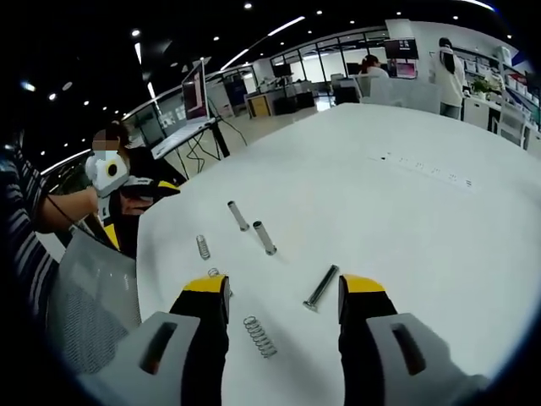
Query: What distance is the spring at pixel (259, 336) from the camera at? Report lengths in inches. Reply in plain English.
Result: The spring at pixel (259, 336) is at a depth of 6.0 in.
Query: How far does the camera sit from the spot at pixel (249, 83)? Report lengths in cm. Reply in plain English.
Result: Seen from the camera, the spot at pixel (249, 83) lies at a depth of 498.3 cm.
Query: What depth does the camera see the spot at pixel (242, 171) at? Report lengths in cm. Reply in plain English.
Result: The spot at pixel (242, 171) is at a depth of 49.9 cm.
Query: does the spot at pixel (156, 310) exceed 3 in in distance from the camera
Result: yep
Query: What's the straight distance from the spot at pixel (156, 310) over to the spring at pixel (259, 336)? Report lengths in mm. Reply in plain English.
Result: The distance of the spot at pixel (156, 310) from the spring at pixel (259, 336) is about 183 mm.
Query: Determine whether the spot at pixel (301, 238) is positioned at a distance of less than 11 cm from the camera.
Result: nope
